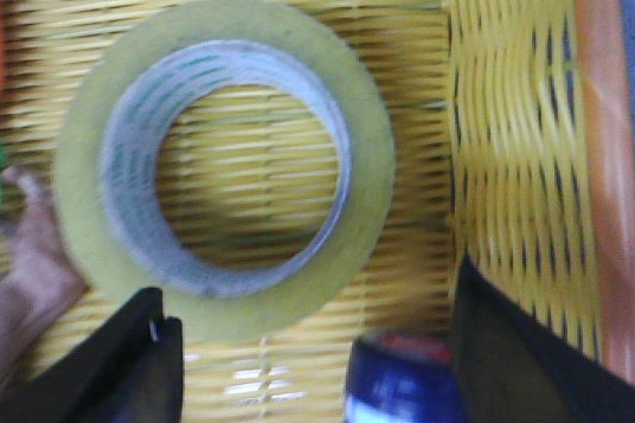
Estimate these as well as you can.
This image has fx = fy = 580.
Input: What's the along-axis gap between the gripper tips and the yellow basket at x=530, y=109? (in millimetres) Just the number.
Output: 90
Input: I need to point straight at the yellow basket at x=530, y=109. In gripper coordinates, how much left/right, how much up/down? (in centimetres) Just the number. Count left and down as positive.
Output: (-7.2, -2.0)
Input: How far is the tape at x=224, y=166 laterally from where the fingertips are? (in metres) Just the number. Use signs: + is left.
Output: +0.036
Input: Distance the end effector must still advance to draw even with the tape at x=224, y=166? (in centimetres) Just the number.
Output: 12.8
